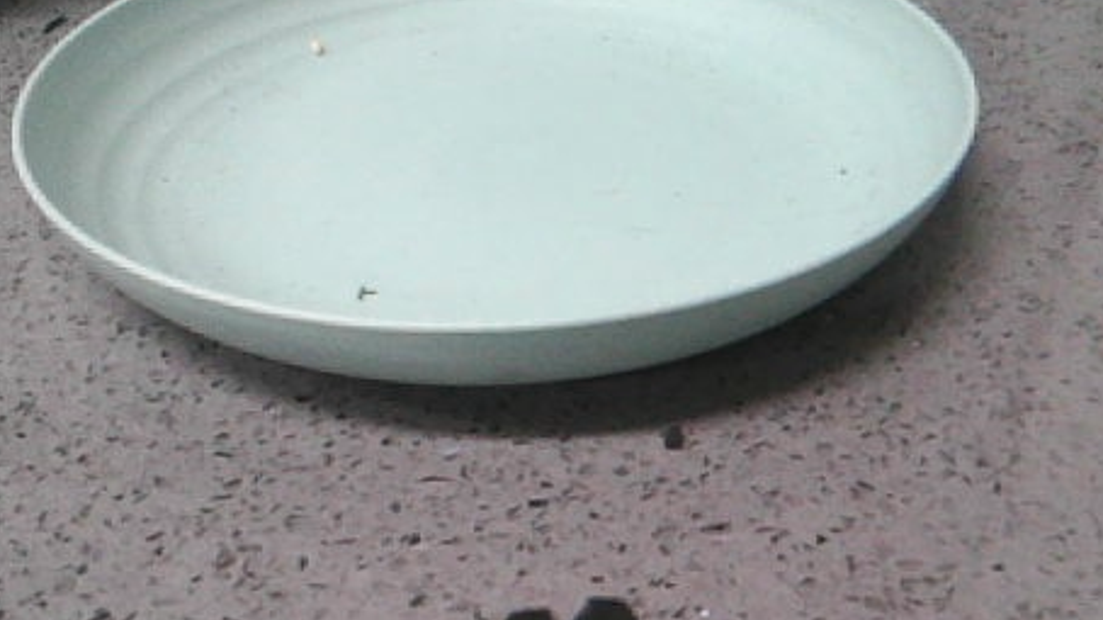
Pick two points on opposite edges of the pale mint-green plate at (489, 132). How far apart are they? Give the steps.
True span ≈ 18.3 cm
Edge pixels: (13, 150), (970, 150)
Apparent span = 970 - 13 = 957 px
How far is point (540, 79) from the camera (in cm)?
30.8
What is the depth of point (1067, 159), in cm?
28.1
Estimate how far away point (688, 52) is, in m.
0.32
